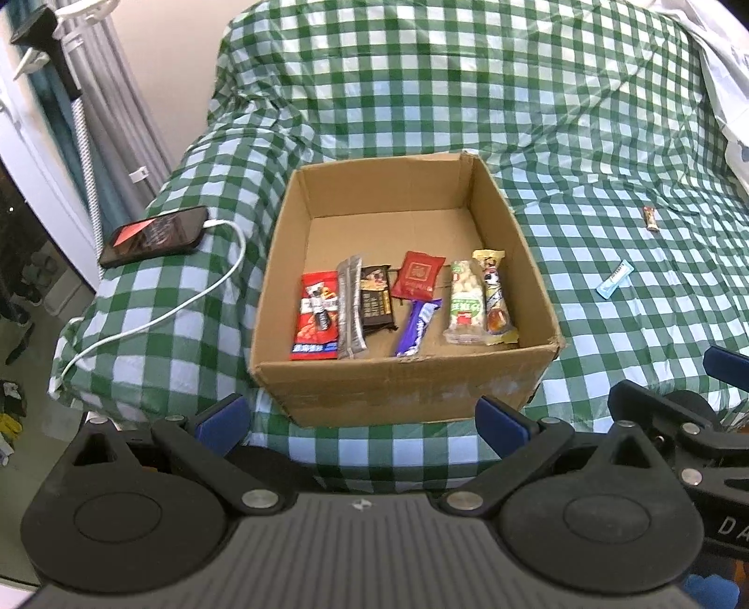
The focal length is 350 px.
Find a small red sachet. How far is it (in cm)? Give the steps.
Pixel: (417, 276)
Endpoints: (400, 271), (435, 282)
Apparent size = sqrt((435 - 400)**2 + (282 - 271)**2) = 37 px
Physical size ~ 4.9 cm
Depth = focal length * physical size / apparent size = 350 * 4.9 / 37 = 46.4 cm
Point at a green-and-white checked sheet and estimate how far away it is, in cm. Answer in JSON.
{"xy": [581, 102], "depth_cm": 54.1}
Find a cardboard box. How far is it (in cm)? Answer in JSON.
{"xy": [378, 210], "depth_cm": 54.9}
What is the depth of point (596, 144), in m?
0.589
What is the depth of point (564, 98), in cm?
55.3
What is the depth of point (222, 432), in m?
0.113
